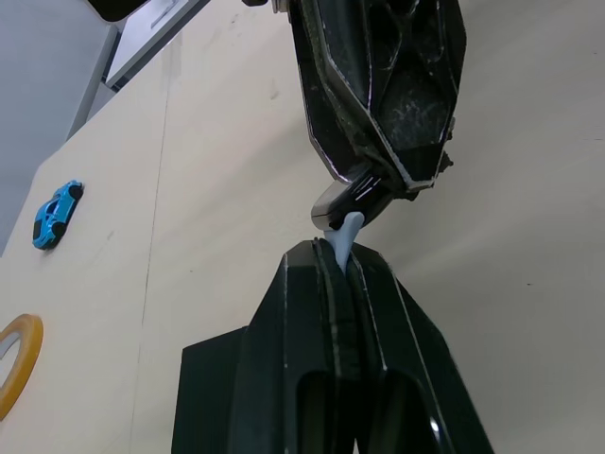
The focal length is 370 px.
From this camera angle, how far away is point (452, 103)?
0.233 ft

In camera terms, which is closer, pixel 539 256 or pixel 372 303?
pixel 372 303

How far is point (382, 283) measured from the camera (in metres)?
0.071

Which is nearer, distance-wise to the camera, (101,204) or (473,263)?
(473,263)

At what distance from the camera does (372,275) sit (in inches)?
2.85

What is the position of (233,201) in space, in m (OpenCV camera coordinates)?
(-0.047, -0.020, 0.272)

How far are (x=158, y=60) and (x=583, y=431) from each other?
25.96 inches

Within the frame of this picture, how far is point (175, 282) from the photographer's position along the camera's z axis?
0.268 m

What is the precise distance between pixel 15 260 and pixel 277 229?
0.503 meters

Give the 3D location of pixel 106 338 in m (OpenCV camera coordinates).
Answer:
(-0.150, 0.085, 0.289)

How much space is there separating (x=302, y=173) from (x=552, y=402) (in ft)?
0.567

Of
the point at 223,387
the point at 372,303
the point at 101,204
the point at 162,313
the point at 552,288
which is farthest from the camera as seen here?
the point at 101,204

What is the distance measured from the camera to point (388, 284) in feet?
0.233

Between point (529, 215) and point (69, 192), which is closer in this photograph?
point (529, 215)

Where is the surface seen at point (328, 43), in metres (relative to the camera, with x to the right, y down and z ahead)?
(0.006, -0.033, 0.066)

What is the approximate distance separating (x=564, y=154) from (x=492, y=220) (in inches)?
1.50

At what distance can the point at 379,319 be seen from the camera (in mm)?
63

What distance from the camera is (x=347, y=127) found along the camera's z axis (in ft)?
0.236

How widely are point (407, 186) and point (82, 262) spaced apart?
404mm

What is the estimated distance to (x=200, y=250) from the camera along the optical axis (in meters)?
0.267

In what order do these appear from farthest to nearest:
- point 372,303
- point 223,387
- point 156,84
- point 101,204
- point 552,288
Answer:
point 156,84 → point 101,204 → point 223,387 → point 552,288 → point 372,303

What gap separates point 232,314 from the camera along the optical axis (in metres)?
0.218

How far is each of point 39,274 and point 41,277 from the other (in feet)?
0.036
